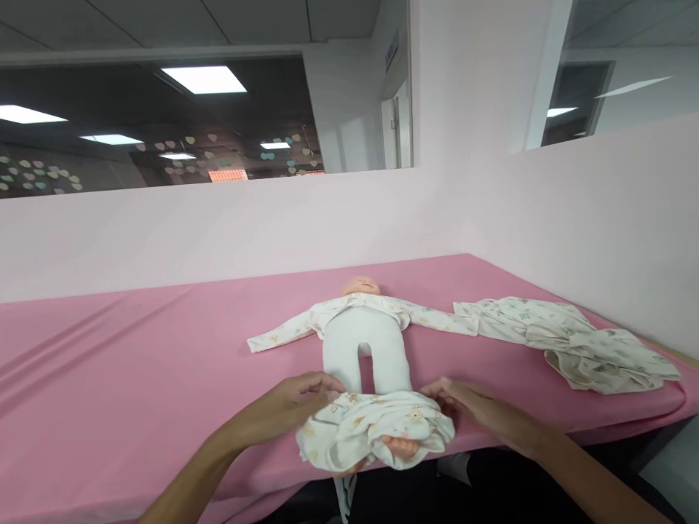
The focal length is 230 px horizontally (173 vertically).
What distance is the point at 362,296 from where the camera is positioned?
0.505 metres

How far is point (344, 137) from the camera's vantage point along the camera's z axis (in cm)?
194.0

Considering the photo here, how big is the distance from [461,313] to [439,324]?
0.100m

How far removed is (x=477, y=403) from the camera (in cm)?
26.6

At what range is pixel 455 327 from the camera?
503mm

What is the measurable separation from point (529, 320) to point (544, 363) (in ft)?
0.397

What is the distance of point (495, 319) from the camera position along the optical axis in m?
0.516

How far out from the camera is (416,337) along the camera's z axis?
494 mm

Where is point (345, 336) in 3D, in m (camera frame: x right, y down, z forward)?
(-0.007, 0.189, 0.448)

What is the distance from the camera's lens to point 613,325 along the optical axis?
470 millimetres

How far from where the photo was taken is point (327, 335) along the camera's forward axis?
46.6 centimetres

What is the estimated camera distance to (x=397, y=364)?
1.232ft

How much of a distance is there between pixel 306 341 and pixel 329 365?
0.549ft

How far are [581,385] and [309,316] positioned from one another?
49.9cm

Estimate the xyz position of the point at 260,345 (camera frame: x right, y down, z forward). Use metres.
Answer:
(-0.197, 0.251, 0.533)

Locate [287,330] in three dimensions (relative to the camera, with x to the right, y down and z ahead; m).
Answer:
(-0.141, 0.211, 0.544)

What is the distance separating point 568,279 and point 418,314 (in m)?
0.929
